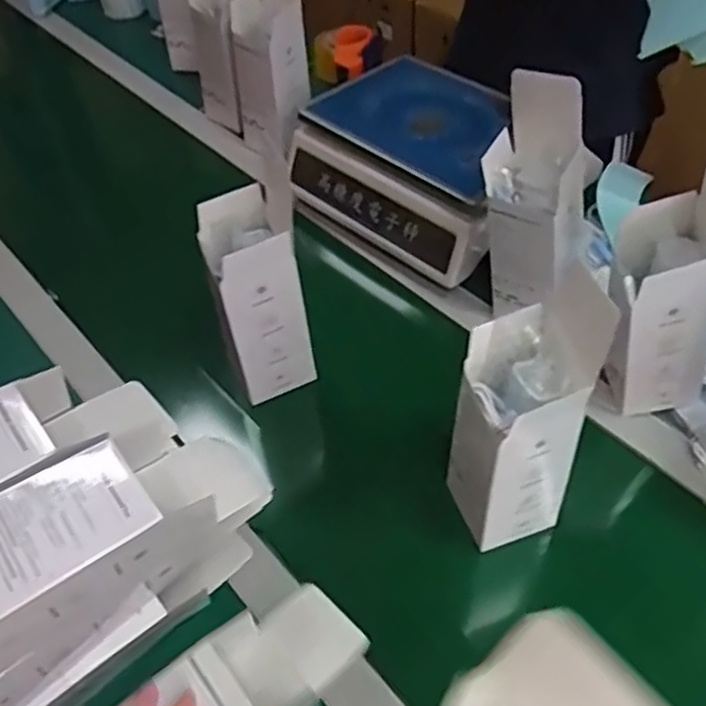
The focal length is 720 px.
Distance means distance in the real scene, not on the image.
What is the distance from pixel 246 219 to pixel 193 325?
105.5 centimetres

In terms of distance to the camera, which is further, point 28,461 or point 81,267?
point 81,267

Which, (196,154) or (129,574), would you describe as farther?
(196,154)

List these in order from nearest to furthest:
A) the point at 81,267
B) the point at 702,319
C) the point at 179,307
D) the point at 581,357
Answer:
the point at 581,357, the point at 702,319, the point at 81,267, the point at 179,307

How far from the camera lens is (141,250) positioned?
1.493 metres

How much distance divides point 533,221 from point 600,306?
0.183 m

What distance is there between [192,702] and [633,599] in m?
0.506

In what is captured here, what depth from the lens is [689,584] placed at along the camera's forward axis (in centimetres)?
70.7

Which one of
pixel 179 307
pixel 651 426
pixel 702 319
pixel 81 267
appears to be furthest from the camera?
pixel 179 307

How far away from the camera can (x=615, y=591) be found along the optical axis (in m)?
0.773

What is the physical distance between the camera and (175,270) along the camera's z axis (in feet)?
5.107

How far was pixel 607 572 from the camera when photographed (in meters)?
0.786

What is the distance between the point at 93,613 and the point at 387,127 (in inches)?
24.86

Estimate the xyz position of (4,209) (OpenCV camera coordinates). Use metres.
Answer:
(-0.644, -0.266, 1.339)

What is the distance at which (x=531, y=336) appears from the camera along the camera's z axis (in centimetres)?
51.6

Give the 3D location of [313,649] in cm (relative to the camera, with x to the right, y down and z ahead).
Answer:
(-2.9, 21.2, 51.8)

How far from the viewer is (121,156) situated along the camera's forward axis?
144.4 cm

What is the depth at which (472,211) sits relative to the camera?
735 mm

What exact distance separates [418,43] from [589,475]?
4.513 feet

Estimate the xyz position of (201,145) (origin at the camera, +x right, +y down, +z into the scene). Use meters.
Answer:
(-0.309, -0.423, 1.478)

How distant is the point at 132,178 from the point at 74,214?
0.135 meters

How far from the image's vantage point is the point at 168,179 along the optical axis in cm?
148.9

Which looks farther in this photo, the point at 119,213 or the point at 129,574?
the point at 119,213
